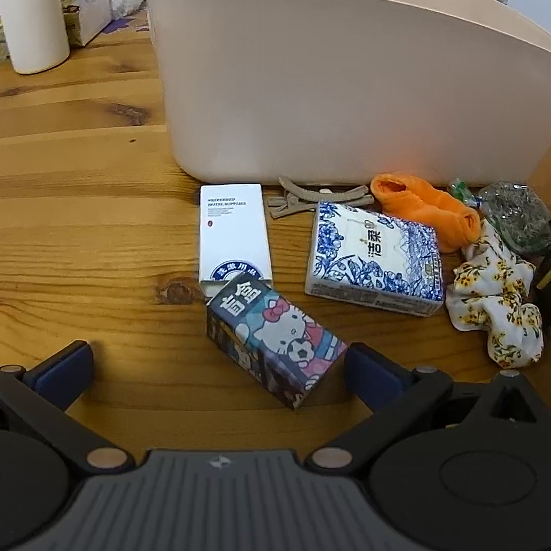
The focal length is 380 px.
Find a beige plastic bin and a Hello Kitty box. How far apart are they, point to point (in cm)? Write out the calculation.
Beige plastic bin: at (348, 89), depth ≈ 15.4 cm
Hello Kitty box: at (274, 338), depth ≈ 13.5 cm
Difference across the image ≈ 11.1 cm
Depth difference = 15.4 − 13.5 = 1.9 cm
Straight-line distance = √(difference across the image² + depth difference²) = √(11.1² + 1.9²) = 11.3 cm
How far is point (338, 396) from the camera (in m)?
0.14
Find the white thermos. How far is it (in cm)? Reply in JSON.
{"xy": [30, 7], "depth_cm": 27.8}
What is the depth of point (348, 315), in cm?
16.8
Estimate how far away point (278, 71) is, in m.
0.15
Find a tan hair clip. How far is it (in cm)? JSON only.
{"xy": [302, 200], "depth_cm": 20.6}
